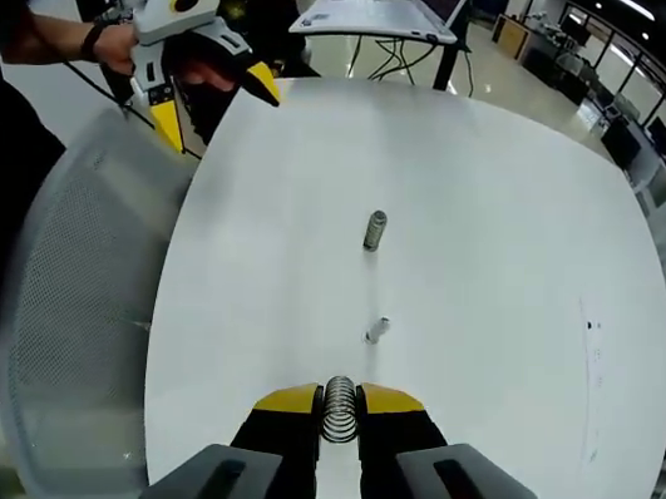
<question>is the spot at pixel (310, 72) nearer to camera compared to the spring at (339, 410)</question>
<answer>nope</answer>
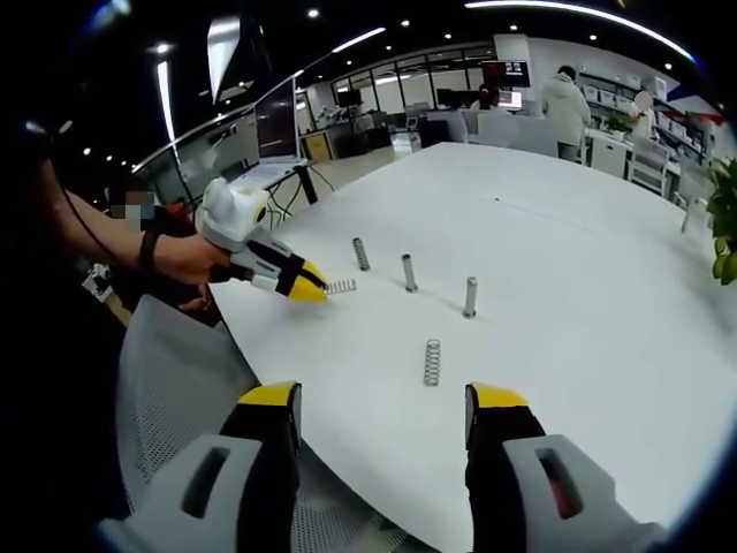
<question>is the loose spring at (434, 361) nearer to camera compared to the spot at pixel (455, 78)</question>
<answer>yep</answer>
